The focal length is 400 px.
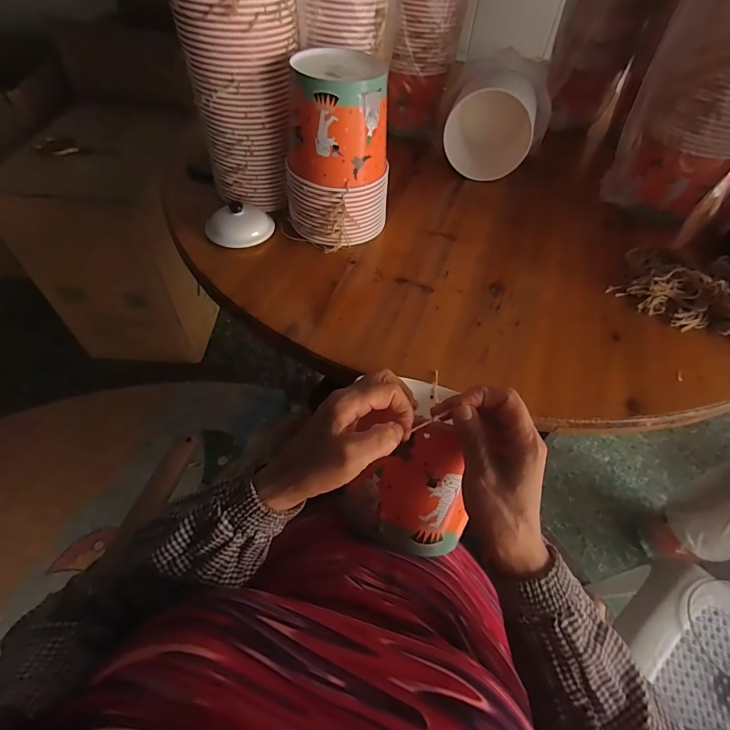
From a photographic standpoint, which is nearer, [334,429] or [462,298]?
[334,429]

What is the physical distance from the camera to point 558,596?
26.9 centimetres

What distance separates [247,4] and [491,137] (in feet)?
1.569

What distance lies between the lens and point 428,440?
344mm

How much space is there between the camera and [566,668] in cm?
26.7

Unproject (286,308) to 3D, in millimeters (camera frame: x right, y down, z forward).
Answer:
(-113, -82, 579)

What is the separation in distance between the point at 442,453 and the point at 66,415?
142.1 centimetres

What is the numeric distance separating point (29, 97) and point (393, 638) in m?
1.834

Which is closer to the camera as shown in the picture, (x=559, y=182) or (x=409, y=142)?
(x=559, y=182)

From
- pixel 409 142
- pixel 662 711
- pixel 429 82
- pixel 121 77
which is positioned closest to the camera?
pixel 662 711

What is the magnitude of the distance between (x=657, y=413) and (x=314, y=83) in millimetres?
599

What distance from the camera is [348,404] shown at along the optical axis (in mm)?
291

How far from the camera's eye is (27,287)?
1510mm

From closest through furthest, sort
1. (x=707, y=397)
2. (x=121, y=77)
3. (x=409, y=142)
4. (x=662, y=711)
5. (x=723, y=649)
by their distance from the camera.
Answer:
1. (x=662, y=711)
2. (x=707, y=397)
3. (x=723, y=649)
4. (x=409, y=142)
5. (x=121, y=77)

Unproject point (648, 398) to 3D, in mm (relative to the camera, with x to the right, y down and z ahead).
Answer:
(358, 42, 502)

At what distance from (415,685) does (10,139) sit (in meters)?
1.821

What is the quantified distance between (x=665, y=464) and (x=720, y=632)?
0.763 metres

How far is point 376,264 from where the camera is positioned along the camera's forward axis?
0.644 m

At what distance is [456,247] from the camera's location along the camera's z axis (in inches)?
26.78

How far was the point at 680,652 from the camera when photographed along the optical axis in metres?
0.639

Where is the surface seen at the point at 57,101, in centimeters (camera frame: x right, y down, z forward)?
(-105.0, -90.1, 137.1)

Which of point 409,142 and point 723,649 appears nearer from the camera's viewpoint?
point 723,649

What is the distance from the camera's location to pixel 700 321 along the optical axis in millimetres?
582
